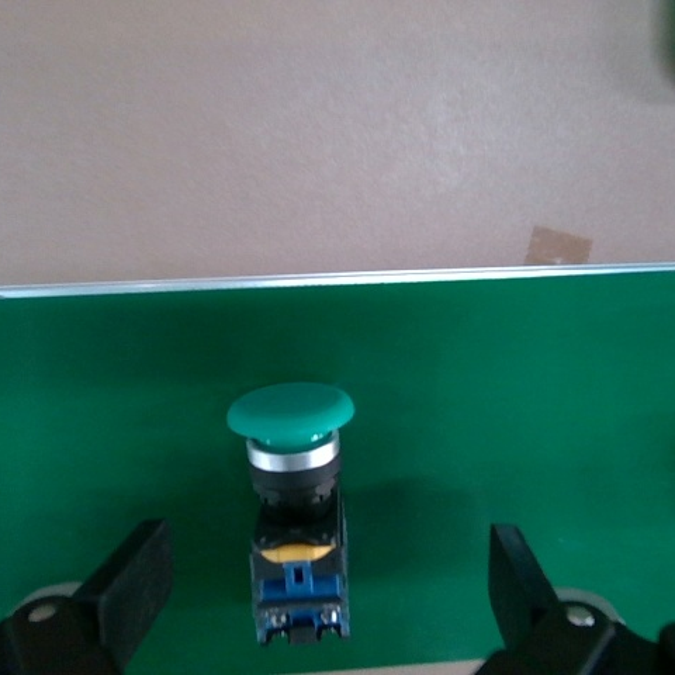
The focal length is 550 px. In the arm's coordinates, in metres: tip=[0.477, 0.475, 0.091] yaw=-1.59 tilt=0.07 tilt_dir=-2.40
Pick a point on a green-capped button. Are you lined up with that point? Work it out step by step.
Green-capped button: at (290, 415)
Going straight down, the gripper lands at: (334, 533)
Offset right in the picture ≈ -0.013 m
Offset up in the picture ≈ 0.036 m
Picture right, in the arm's axes = (cos(yaw), sin(yaw)) = (cos(-1.59), sin(-1.59)) = (-0.019, -1.000)
Picture up, in the arm's axes = (-sin(yaw), cos(yaw)) = (1.000, -0.019)
Move = offset right × picture right + offset up × picture up = -0.013 × (-0.019, -1.000) + 0.036 × (1.000, -0.019) = (0.036, 0.012) m
New position = tip + move = (0.477, 0.475) + (0.036, 0.012) = (0.513, 0.487) m
Length of the move = √(0.036² + 0.012²) = 0.038 m
Lined up (within 0.02 m)? 0.038 ≥ 0.02, so no
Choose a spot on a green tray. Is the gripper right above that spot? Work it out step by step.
Green tray: at (546, 404)
Going straight down, the gripper lands at: (334, 533)
Offset right in the picture ≈ 0.074 m
Offset up in the picture ≈ 0.031 m
Picture right, in the arm's axes = (cos(yaw), sin(yaw)) = (cos(-1.59), sin(-1.59)) = (-0.019, -1.000)
Picture up, in the arm's axes = (-sin(yaw), cos(yaw)) = (1.000, -0.019)
Move = offset right × picture right + offset up × picture up = 0.074 × (-0.019, -1.000) + 0.031 × (1.000, -0.019) = (0.030, -0.075) m
New position = tip + move = (0.477, 0.475) + (0.030, -0.075) = (0.507, 0.400) m
Length of the move = √(0.030² + (-0.075)²) = 0.081 m
Lined up (within 0.02 m)? 0.081 ≥ 0.02, so no
